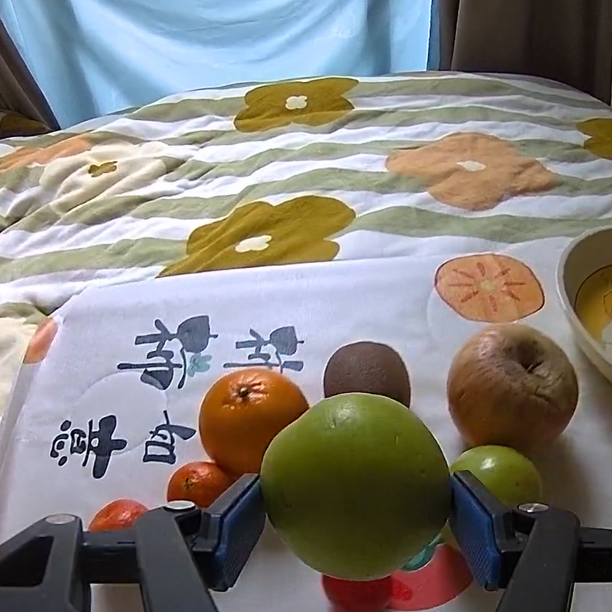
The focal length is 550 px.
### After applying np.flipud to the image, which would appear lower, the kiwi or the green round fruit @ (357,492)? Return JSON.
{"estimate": "the kiwi"}

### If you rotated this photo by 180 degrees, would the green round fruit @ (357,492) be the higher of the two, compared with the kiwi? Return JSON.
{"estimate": "yes"}

